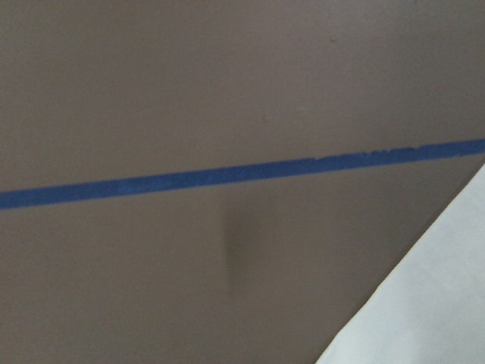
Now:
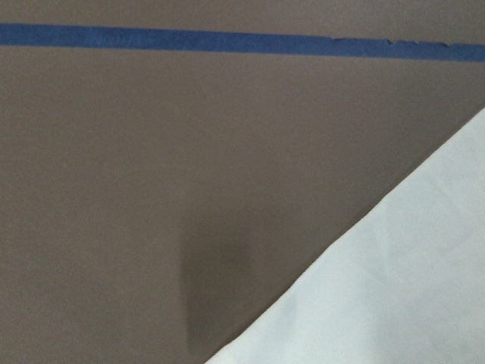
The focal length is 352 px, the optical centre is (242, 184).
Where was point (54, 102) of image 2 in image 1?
[98, 243]
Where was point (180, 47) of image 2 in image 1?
[193, 184]
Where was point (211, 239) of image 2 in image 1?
[233, 340]
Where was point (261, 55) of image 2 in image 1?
[258, 181]
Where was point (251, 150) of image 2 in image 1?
[259, 261]
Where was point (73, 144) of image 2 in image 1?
[114, 275]
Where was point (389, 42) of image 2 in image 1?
[364, 154]
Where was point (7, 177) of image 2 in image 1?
[65, 309]
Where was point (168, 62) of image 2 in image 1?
[184, 198]
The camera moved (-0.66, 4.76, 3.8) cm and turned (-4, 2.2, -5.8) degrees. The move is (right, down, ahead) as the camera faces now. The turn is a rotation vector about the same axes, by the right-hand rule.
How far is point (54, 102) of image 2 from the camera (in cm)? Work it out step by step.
In image 1: (98, 243)
Lens distortion: small
Without the rotation = (98, 243) rotated by (4, -2.2, 5.8) degrees = (79, 203)
Parallax in y = 203 - 102 = 101 px
Pixels from centre = 203 - 184 = 19 px
Depth = (focal length * move down - pixels from centre * move ahead) / parallax = (352 * 4.76 - 19 * 3.8) / 101 = (1675.52 - 72.2) / 101 = 1603.32 / 101 = 15.9 cm
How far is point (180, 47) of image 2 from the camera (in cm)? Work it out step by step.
In image 1: (193, 184)
Lens distortion: small
Without the rotation = (193, 184) rotated by (4, -2.2, 5.8) degrees = (180, 154)
Parallax in y = 154 - 47 = 107 px
Pixels from centre = 154 - 184 = -30 px
Depth = (focal length * move down - pixels from centre * move ahead) / parallax = (352 * 4.76 - (-30) * 3.8) / 107 = (1675.52 - (-114)) / 107 = 1789.52 / 107 = 16.7 cm
